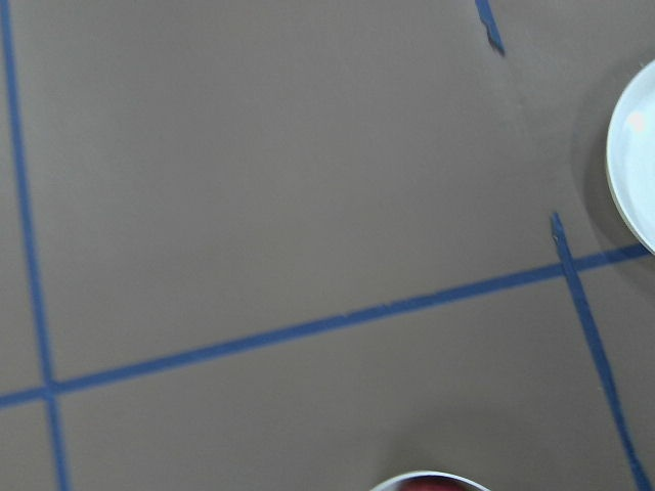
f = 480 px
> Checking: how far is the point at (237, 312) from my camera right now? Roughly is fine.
about 14 inches
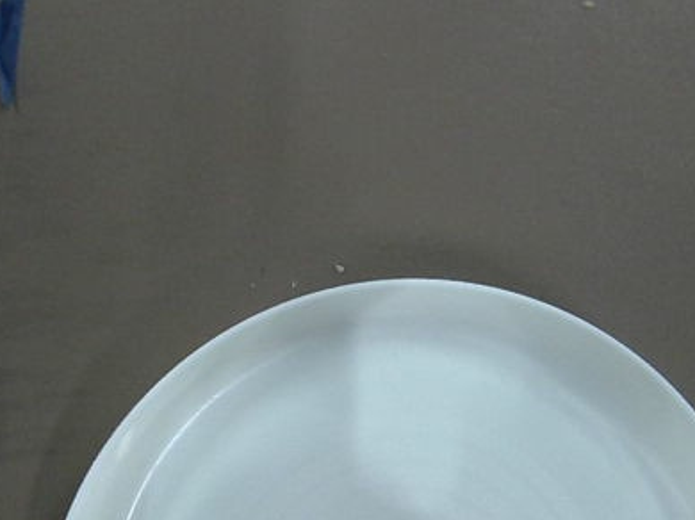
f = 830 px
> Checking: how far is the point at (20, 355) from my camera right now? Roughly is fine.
about 9 inches
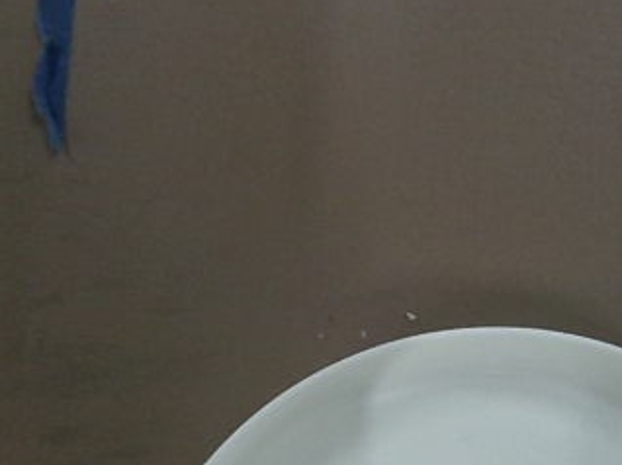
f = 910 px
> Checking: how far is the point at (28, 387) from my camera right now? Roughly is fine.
about 9 inches
